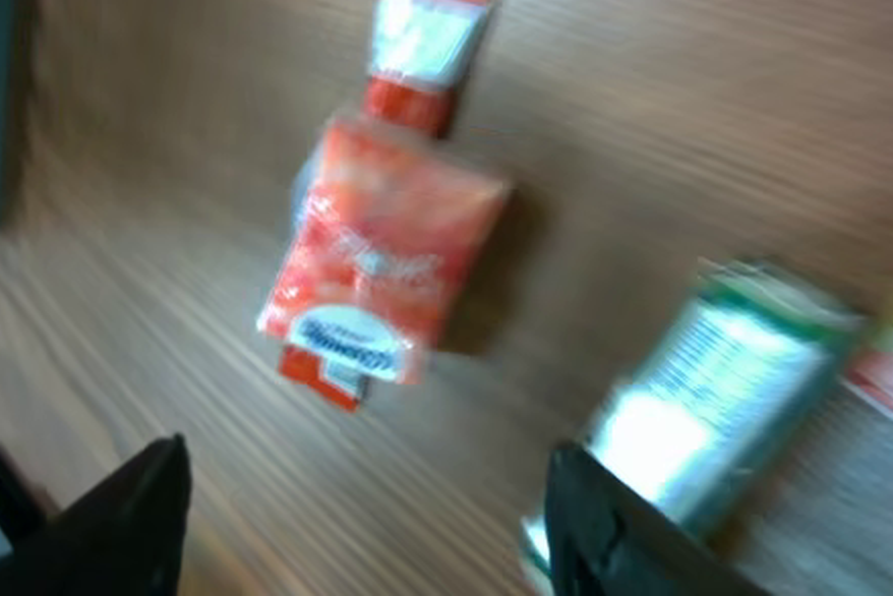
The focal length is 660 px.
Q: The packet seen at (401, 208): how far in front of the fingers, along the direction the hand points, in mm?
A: 98 mm
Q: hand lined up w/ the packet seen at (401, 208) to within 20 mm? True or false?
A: true
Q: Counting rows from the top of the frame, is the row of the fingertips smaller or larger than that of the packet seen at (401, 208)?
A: larger
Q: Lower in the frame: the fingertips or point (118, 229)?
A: the fingertips
